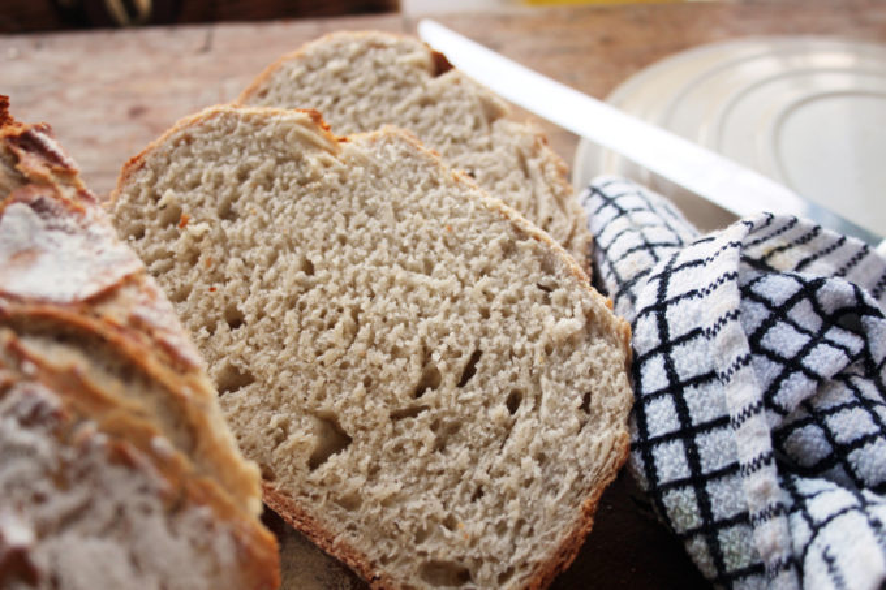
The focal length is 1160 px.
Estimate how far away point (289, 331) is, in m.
0.309
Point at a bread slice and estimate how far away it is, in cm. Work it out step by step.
Location: (431, 115)
Edge pixels: (296, 52), (585, 219)
Span in the image = √((585 − 296)² + (219 − 52)²) = 334 px
Physical span ≈ 10.5 cm
Distance from the camera = focal length × physical span / span in the image = 1160 × 10.5 / 334 = 36.5 cm
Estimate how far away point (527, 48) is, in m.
0.477
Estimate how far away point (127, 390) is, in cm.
25.6
